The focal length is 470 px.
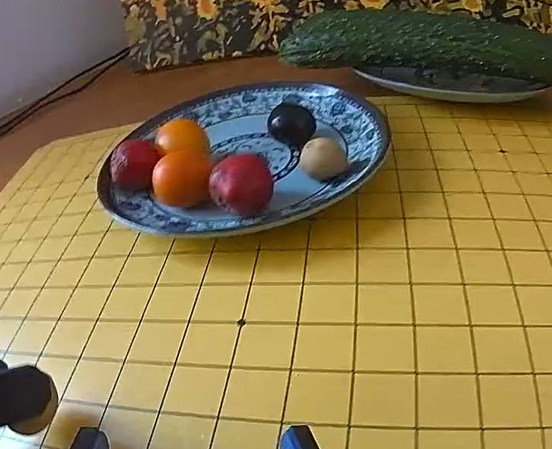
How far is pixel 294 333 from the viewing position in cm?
18.1

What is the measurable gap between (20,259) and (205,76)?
0.901ft

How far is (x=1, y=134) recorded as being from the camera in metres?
0.481

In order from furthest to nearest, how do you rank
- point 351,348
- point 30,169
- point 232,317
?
point 30,169
point 232,317
point 351,348

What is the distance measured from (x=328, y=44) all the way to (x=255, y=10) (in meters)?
0.168

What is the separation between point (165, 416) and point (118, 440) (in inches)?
0.81

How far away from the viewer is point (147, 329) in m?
0.193

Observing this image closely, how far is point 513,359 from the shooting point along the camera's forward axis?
155 mm

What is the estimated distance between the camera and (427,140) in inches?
11.13

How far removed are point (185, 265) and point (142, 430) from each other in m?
0.089

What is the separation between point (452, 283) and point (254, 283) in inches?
3.47

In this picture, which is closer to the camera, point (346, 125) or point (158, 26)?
point (346, 125)

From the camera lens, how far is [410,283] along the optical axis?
0.632ft

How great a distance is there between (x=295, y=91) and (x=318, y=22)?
88 millimetres

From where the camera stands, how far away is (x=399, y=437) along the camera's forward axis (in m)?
0.139

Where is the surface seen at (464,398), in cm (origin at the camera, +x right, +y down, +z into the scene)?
(6.9, 5.7, 14.6)

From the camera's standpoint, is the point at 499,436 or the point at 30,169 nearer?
the point at 499,436

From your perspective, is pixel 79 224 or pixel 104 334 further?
pixel 79 224

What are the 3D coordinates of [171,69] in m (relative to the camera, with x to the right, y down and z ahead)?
(-0.111, -0.179, 0.499)

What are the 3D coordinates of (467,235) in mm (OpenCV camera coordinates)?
(92, 2, 211)

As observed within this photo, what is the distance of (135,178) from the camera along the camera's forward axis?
0.258m

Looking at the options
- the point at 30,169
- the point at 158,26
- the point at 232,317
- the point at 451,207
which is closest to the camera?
the point at 232,317

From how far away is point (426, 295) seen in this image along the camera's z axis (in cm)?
18.6
